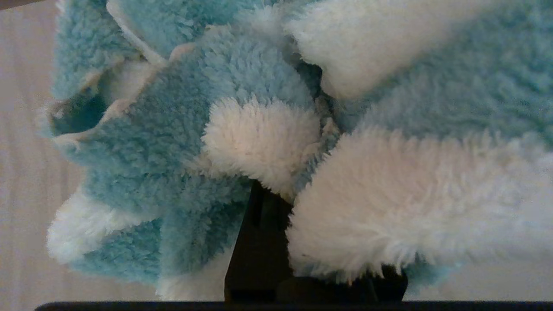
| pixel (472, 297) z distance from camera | 14 cm |
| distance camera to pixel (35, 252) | 15 cm |
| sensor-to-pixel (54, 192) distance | 16 cm |
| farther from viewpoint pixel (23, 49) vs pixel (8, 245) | Pixel (23, 49) |
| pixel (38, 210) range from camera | 16 cm |
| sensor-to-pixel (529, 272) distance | 14 cm |
